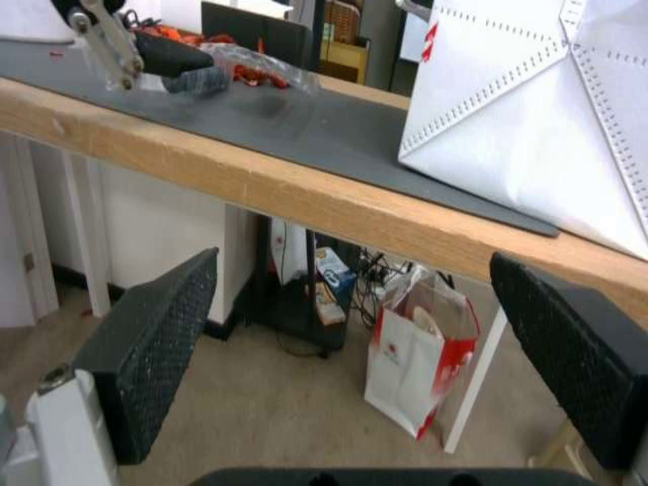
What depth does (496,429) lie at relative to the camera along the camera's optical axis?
3.784 feet

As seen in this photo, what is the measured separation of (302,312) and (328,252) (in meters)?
0.343

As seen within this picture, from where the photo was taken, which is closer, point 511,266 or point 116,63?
point 511,266

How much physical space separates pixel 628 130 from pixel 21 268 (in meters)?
1.479

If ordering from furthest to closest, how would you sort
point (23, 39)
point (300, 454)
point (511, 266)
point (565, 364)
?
1. point (300, 454)
2. point (23, 39)
3. point (511, 266)
4. point (565, 364)

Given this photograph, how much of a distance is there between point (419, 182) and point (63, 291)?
1.483 meters

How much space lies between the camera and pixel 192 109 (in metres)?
0.328

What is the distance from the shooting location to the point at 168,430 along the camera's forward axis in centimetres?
95.6

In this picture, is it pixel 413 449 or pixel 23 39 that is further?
pixel 413 449

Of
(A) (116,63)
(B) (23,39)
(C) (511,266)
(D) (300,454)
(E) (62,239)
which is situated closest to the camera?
(C) (511,266)

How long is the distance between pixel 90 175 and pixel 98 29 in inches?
41.97

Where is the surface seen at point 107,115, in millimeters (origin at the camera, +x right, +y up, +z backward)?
(-181, 82, -271)

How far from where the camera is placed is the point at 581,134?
240mm

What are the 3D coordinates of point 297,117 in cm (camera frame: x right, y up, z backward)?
(-3.2, 11.6, -39.0)

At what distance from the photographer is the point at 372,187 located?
259 mm

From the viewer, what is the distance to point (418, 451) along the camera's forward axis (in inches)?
41.39

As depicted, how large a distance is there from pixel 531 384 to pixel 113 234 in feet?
5.594

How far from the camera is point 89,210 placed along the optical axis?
109.7 cm

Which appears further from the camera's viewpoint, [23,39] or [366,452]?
[366,452]

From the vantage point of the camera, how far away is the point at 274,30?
27.12 inches

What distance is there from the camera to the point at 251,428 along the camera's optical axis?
1001mm

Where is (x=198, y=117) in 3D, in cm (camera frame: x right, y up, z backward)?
(-12.0, 9.3, -31.3)

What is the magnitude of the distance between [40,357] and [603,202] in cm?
142.4
